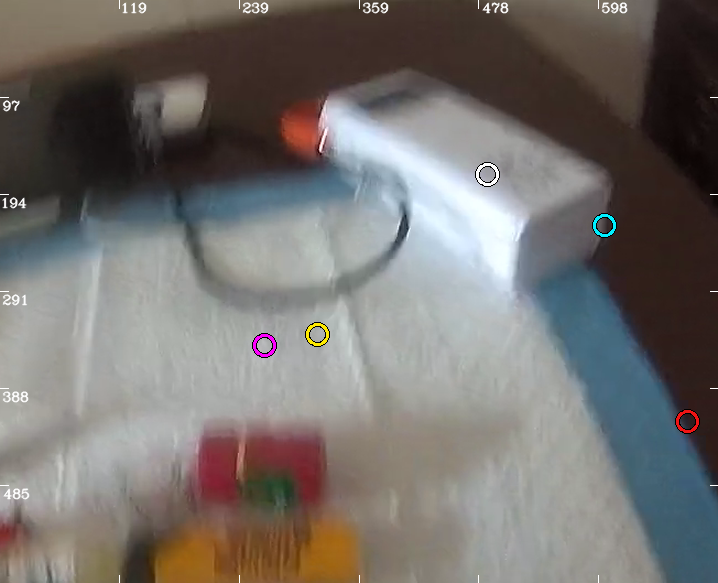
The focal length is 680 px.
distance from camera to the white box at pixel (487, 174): 29.8 cm
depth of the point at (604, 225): 33.5 cm
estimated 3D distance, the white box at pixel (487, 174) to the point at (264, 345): 12.4 cm
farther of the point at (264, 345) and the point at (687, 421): the point at (264, 345)
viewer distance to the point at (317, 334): 28.5 cm
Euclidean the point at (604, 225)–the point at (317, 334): 16.2 cm
